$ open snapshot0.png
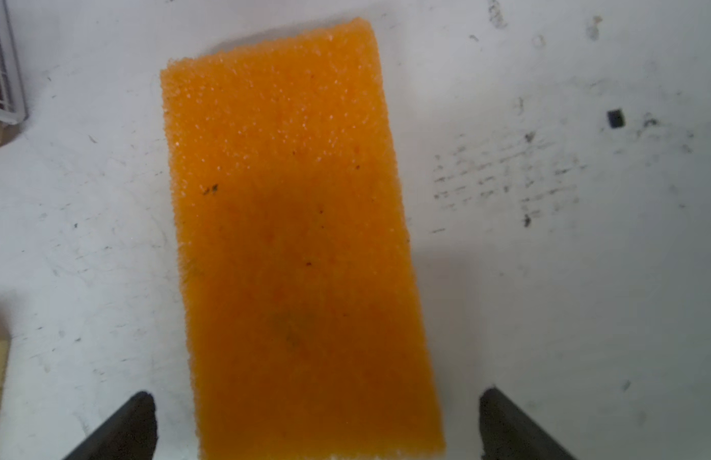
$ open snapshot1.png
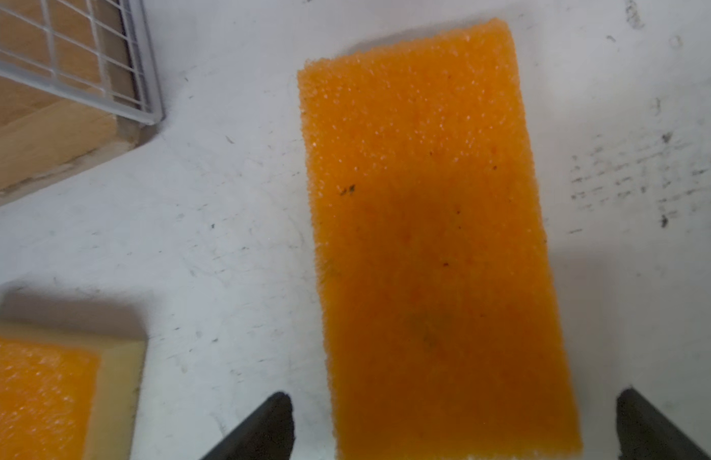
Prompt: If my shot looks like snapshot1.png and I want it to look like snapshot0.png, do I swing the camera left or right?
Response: Right.

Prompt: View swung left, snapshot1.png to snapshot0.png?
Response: No.

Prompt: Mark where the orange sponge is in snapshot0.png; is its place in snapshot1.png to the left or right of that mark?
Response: Right.

